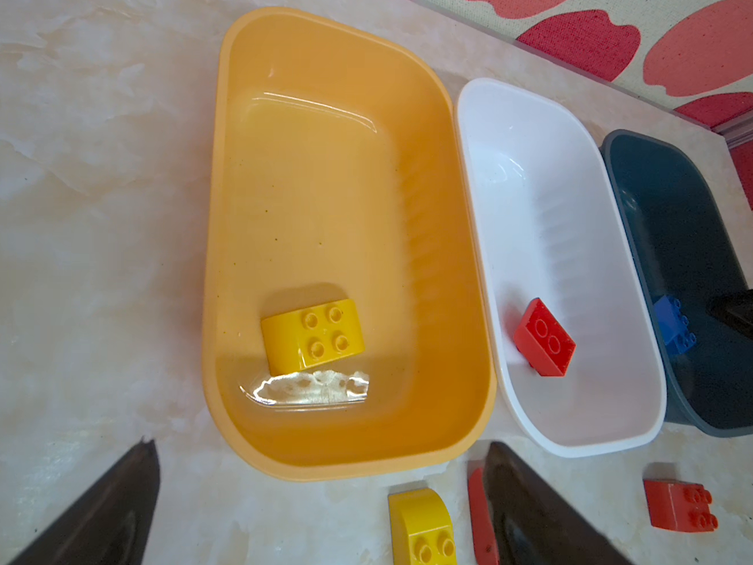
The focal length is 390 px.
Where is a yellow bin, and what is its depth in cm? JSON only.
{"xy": [315, 171], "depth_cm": 28.7}
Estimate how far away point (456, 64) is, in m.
0.398
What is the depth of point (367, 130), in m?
0.316
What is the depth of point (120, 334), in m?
0.211
